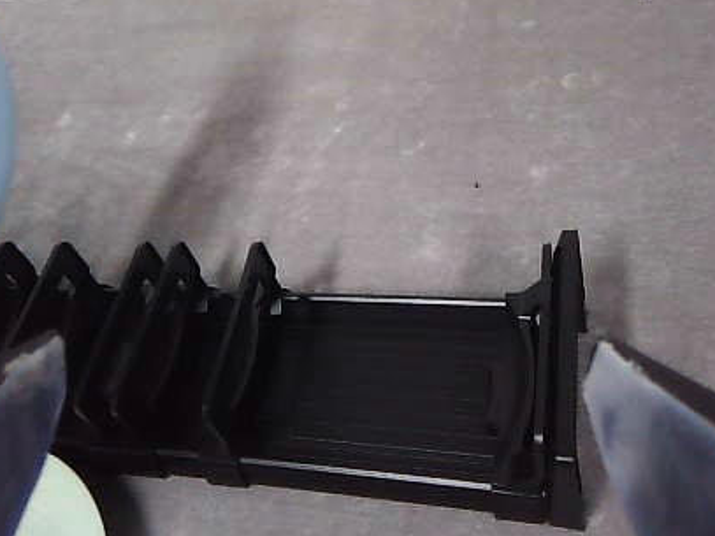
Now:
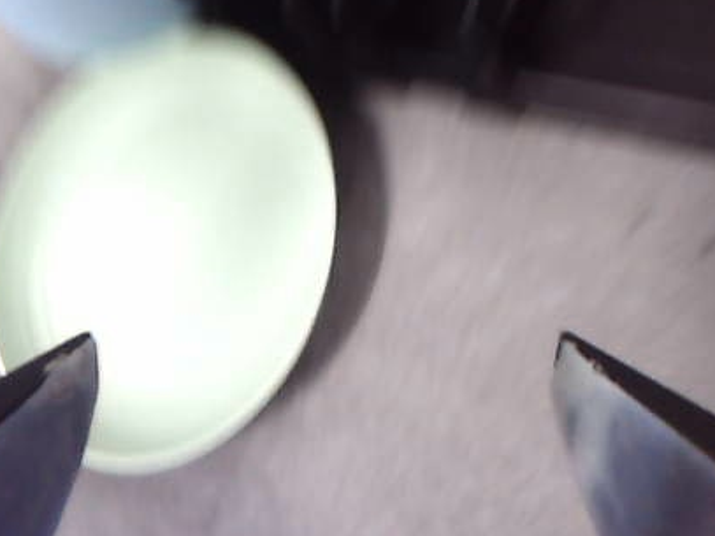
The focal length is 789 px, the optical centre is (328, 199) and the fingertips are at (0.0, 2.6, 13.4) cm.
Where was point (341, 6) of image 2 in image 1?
[116, 415]
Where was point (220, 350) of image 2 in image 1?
out of view
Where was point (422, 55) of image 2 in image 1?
[173, 453]
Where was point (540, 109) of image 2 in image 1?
[258, 484]
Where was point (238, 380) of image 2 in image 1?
out of view
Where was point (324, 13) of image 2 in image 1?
[101, 424]
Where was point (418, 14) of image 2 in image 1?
[171, 423]
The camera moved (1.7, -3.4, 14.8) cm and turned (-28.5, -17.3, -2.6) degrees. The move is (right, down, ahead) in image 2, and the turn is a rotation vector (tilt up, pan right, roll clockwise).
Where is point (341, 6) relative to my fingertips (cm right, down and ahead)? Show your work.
In image 1: (116, 415)
Lens distortion: small, but the shift is too small to rely on once the turn is undone
Depth by eye: about 29.5 cm
Right of the camera = (x - centre x) * depth / focal length = (341 - 328) * 29.5 / 789 = 0.5 cm
Down from the camera = (y - centre y) * depth / focal length = (6 - 199) * 29.5 / 789 = -7.2 cm
From the fingertips = (right, down, depth) - fingertips = (0.5, -7.2, 29.5) - (0.0, 2.6, 13.4) = (0.5, -9.8, 16.1) cm
Would closing now pinch that exact spot? no
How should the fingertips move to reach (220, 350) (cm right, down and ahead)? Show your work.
In image 1: out of view, so can't triangulate
Depth by eye: about 34.8 cm
Right of the camera = (x - centre x) * depth / focal length = (220 - 328) * 34.8 / 789 = -4.8 cm
Down from the camera = (y - centre y) * depth / focal length = (350 - 199) * 34.8 / 789 = 6.7 cm
From the fingertips = (right, down, depth) - fingertips = (-4.8, 6.7, 34.8) - (0.0, 2.6, 13.4) = (-4.8, 4.1, 21.4) cm
Would closing now pinch that exact spot? no
